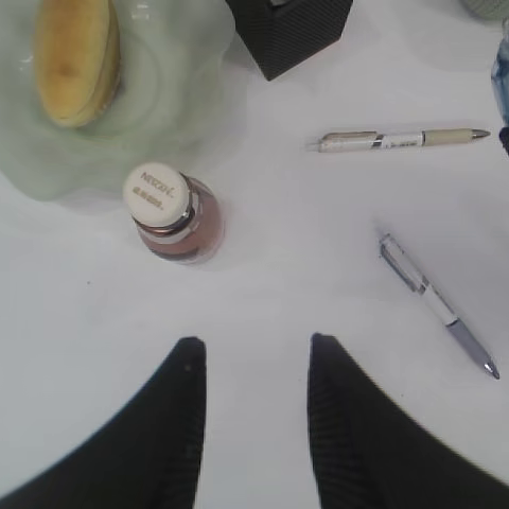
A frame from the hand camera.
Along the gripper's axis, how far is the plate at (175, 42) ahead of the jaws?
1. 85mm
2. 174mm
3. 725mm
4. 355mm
4. 355mm
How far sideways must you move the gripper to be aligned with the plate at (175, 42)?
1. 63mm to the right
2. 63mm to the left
2. 63mm to the left
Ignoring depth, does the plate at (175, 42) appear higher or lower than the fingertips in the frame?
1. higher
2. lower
1. higher
